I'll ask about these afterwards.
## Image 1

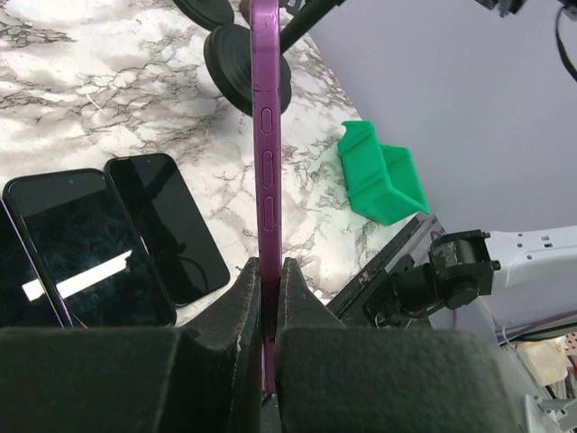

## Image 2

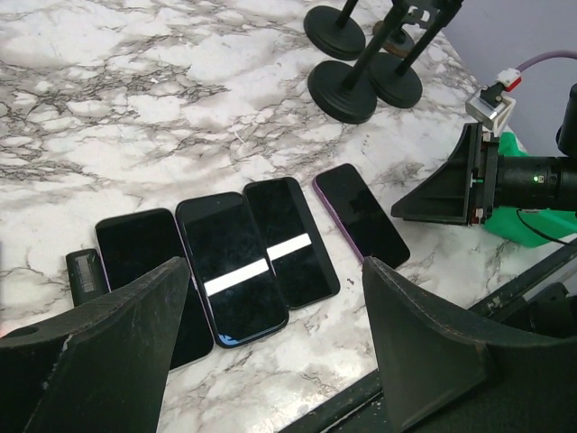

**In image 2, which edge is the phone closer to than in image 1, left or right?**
right

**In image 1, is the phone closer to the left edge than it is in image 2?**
yes

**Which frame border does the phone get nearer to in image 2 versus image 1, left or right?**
right

